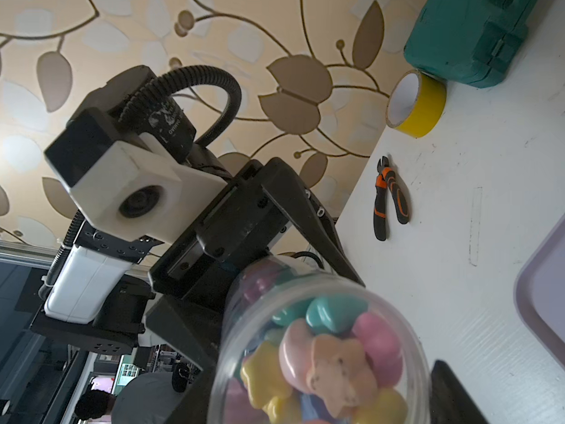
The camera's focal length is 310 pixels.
- Suppose the yellow tape roll gets nudged to the right in the picture; would it end up more centred?
= no
- Would shifting the gripper to the left, as the camera sees it, shrink its sideways misalignment with the yellow tape roll?
= no
